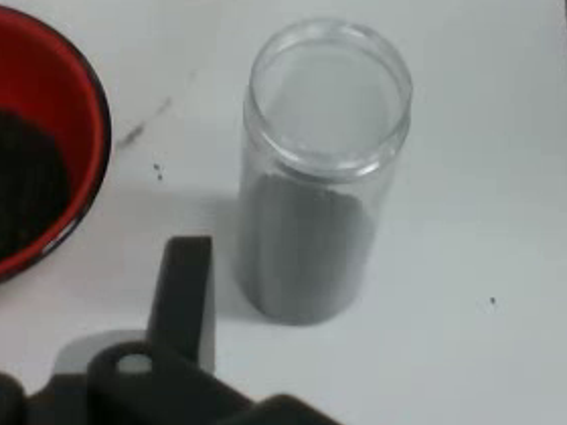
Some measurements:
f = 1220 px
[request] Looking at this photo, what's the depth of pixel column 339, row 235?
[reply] From the lens, pixel column 339, row 235 is about 0.511 m away.
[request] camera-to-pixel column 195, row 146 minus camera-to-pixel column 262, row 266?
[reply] Along the optical axis, pixel column 195, row 146 lies beyond pixel column 262, row 266 by 0.086 m.
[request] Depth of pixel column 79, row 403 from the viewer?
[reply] The range from the camera to pixel column 79, row 403 is 0.142 m.
